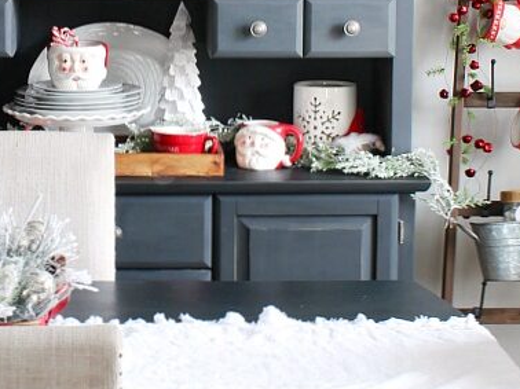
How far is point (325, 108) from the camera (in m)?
3.062
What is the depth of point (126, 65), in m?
3.154
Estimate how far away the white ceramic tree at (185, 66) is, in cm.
308.0
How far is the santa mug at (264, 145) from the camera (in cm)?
290.4
